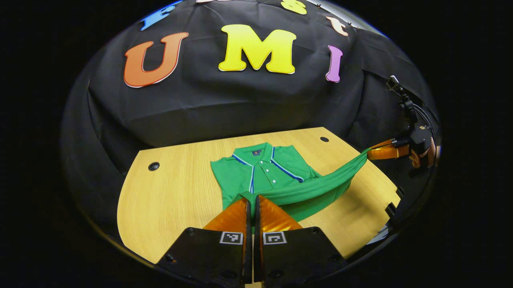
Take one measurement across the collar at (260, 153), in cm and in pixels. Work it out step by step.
True size ≈ 13.4 cm
Edges: (238, 158), (272, 151)
Size in pixels = √((272 − 238)² + (158 − 151)²) = 35 px
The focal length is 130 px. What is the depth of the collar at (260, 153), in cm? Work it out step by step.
Distance from the camera = focal length × true size ÷ size in pixels = 130 × 13.4 ÷ 35 = 49.8 cm
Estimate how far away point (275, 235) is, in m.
0.061
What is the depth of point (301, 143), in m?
0.571
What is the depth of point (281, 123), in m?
0.642
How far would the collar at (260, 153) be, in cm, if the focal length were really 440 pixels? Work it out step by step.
Distance from the camera = focal length × true size ÷ size in pixels = 440 × 13.4 ÷ 35 = 168.5 cm
